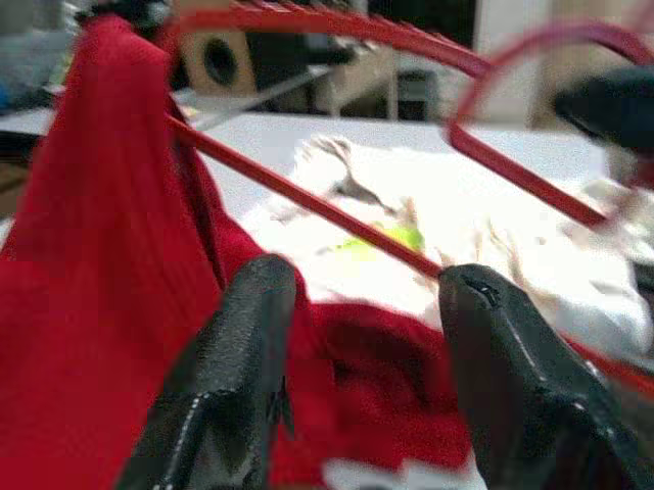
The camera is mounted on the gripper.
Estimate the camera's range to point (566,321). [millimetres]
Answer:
293 millimetres
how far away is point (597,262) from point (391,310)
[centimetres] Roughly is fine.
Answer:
19 centimetres
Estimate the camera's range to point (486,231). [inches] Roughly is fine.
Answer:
14 inches
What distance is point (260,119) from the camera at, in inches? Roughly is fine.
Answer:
32 inches
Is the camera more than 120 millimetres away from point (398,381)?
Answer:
Yep
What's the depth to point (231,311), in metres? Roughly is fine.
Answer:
0.07 metres
